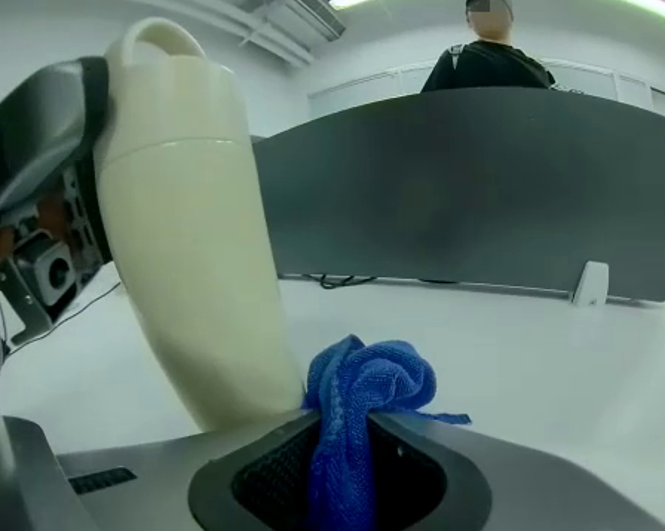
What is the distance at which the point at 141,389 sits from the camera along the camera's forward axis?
0.22 meters

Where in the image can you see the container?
(192, 233)

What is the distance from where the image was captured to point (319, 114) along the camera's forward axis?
2.52 m

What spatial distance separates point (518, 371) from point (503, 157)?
22.9 cm

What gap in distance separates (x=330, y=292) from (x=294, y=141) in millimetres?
244

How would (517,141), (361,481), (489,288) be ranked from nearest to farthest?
(361,481) → (517,141) → (489,288)

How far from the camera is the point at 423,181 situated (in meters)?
0.27

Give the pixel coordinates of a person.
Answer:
[487, 49]

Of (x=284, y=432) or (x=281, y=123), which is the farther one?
(x=281, y=123)

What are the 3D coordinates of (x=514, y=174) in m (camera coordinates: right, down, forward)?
(0.205, -0.113, 0.212)

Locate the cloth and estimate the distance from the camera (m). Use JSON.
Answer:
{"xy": [355, 427], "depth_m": 0.077}

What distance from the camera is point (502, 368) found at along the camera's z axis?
150 millimetres

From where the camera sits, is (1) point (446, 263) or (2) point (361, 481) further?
(1) point (446, 263)

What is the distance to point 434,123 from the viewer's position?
0.24 m

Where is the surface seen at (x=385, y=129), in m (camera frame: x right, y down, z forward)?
(0.065, -0.175, 0.269)

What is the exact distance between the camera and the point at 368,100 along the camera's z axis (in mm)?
2202

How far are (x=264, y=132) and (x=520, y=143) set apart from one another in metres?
2.68

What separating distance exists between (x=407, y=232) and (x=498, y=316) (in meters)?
0.16

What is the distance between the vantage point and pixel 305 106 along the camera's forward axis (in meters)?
2.56

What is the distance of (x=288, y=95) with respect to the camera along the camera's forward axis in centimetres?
259.3

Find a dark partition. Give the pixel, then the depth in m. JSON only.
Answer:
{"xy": [478, 192], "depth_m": 0.240}
